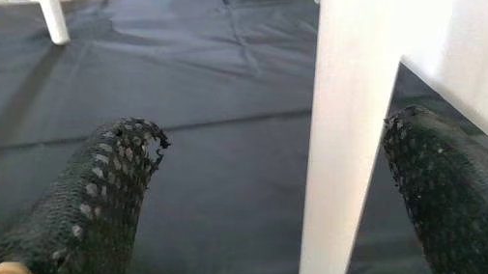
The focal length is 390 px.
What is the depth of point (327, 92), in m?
0.166
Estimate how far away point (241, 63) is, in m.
0.547
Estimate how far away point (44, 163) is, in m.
0.386
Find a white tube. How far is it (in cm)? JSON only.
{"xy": [358, 41], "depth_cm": 14.7}
